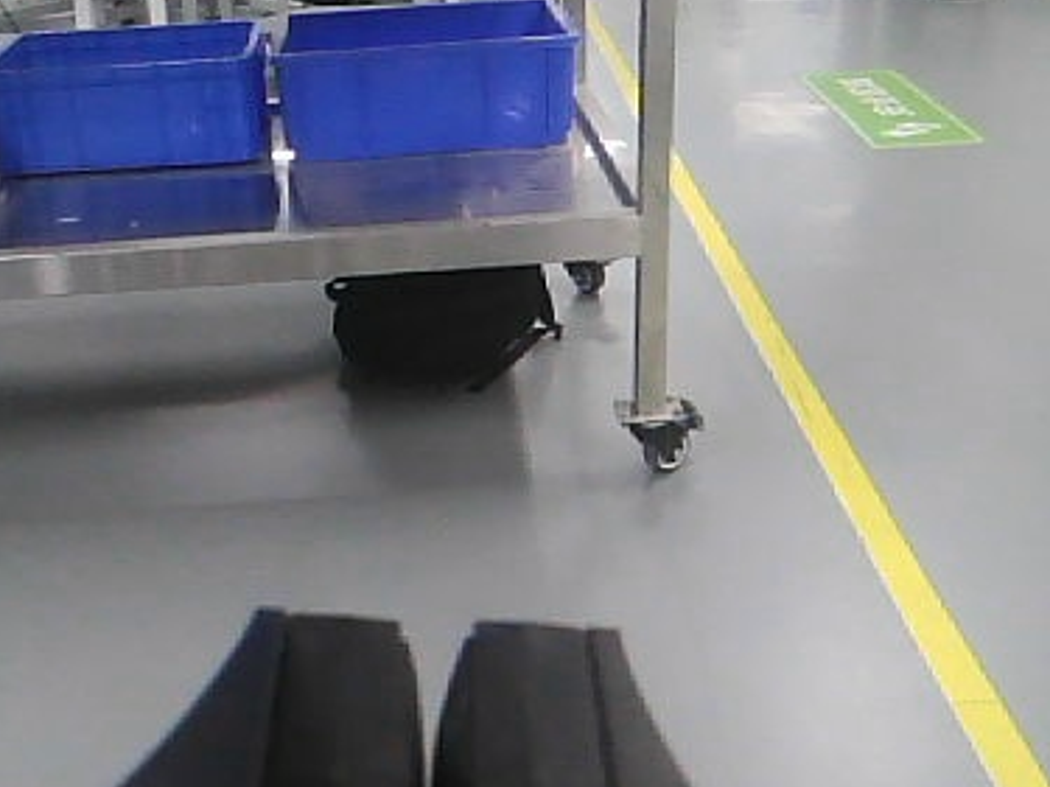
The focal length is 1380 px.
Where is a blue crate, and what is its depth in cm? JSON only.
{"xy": [460, 74], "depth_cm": 206.3}
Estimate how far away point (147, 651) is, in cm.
163.5
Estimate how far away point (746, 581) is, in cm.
171.3
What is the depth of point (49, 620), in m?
1.698
